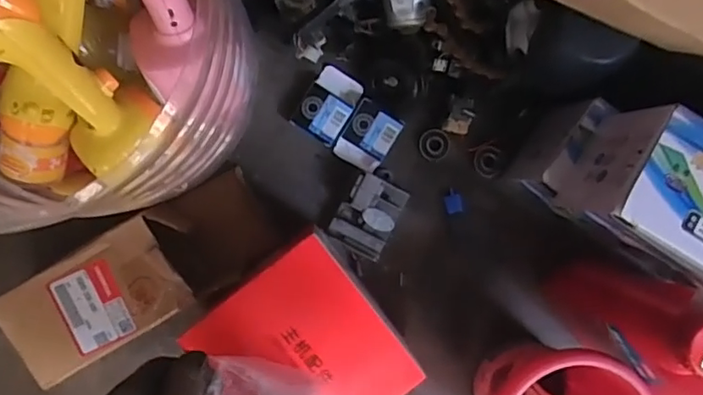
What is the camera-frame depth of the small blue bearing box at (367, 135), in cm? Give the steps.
Edge pixels: (383, 110), (350, 164)
Physical size across the view ≈ 6.2 cm
Size in the image = √((383 - 350)² + (164 - 110)²) = 63 px
Focal length ≈ 560 px
Distance from the camera = focal length · physical size / size in the image = 560 · 6.2 / 63 = 55.1 cm
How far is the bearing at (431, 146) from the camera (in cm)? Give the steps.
Edge pixels: (433, 128), (433, 161)
Physical size across the view ≈ 3.2 cm
Size in the image = 161 - 128 = 33 px
Distance from the camera = focal length · physical size / size in the image = 560 · 3.2 / 33 = 54.3 cm
